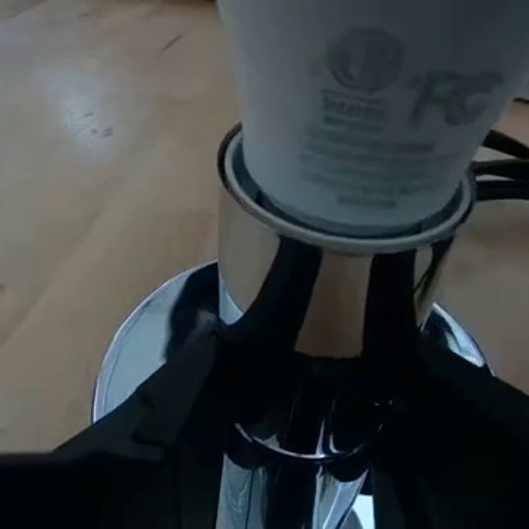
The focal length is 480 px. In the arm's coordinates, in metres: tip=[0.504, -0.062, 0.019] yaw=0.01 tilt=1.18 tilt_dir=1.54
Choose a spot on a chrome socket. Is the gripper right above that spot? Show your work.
Chrome socket: pixel (338, 338)
Going straight down, the gripper lands at: (299, 402)
Gap right in the picture ≈ -0.001 m
Gap up in the picture ≈ -0.018 m (measured parallel to the ground, though from here the point appears above the landing spot)
Picture right, in the arm's axes = (cos(yaw), sin(yaw)) = (cos(0.01), sin(0.01)) = (1.000, 0.010)
Picture up, in the arm's axes = (-sin(yaw), cos(yaw)) = (-0.010, 1.000)
Move = gap right · picture right + gap up · picture up = -0.001 · (1.000, 0.010) + (-0.018) · (-0.010, 1.000) = (-0.001, -0.018) m
New position = tip + move = (0.504, -0.062) + (-0.001, -0.018) = (0.503, -0.080) m
Distance to move = √((-0.001)² + (-0.018)²) = 0.018 m
Lined up (within 0.02 m)? 0.018 < 0.02, so yes
